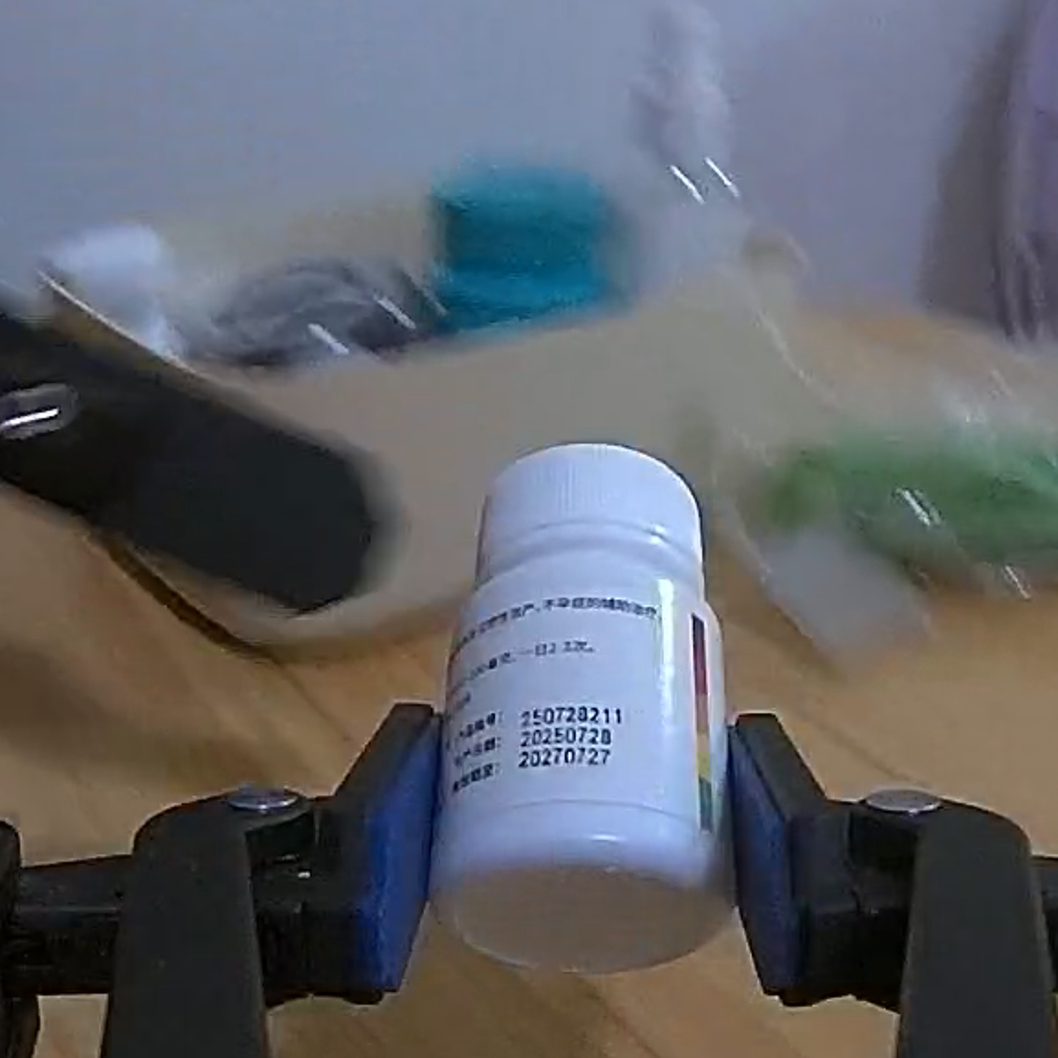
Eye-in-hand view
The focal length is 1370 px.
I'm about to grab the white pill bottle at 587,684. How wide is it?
Maybe 2.9 cm.
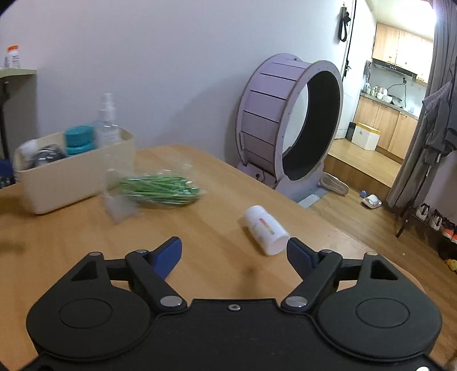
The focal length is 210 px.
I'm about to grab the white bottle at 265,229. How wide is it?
Maybe 3.3 cm.
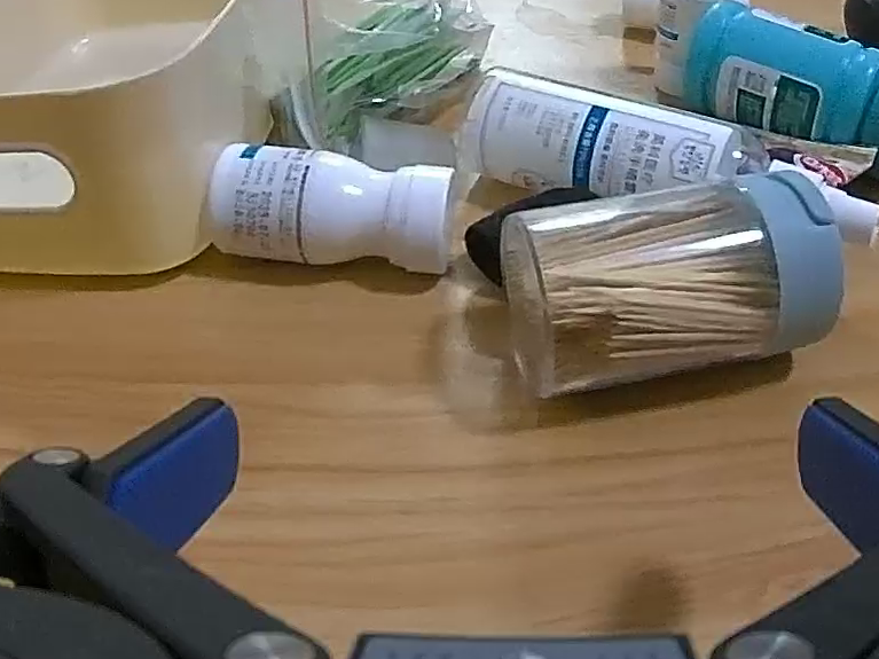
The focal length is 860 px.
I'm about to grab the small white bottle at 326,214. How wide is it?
Maybe 3.2 cm.
